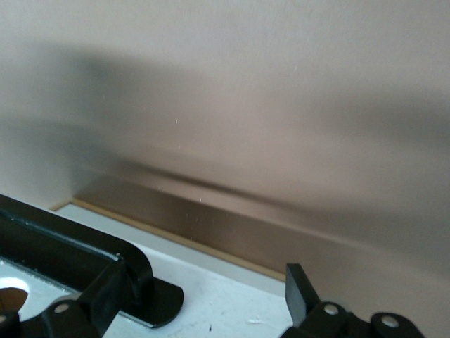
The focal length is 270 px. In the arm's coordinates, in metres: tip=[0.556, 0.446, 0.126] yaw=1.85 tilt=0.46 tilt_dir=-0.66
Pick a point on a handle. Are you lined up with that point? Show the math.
Handle: pixel (63, 243)
Where the gripper would land: (260, 187)
Error right in the image ≈ -0.130 m
Error up in the image ≈ -0.017 m
Image right, in the arm's axes = (cos(yaw), sin(yaw)) = (cos(1.85), sin(1.85)) = (-0.276, 0.961)
Image up, in the arm's axes = (-sin(yaw), cos(yaw)) = (-0.961, -0.276)
Move = error right × image right + error up × image up = -0.130 × (-0.276, 0.961) + (-0.017) × (-0.961, -0.276) = (0.052, -0.120) m
New position = tip + move = (0.556, 0.446) + (0.052, -0.120) = (0.608, 0.326) m
Length of the move = √(0.052² + (-0.120)²) = 0.131 m
Lined up (within 0.02 m)? 0.131 ≥ 0.02, so no
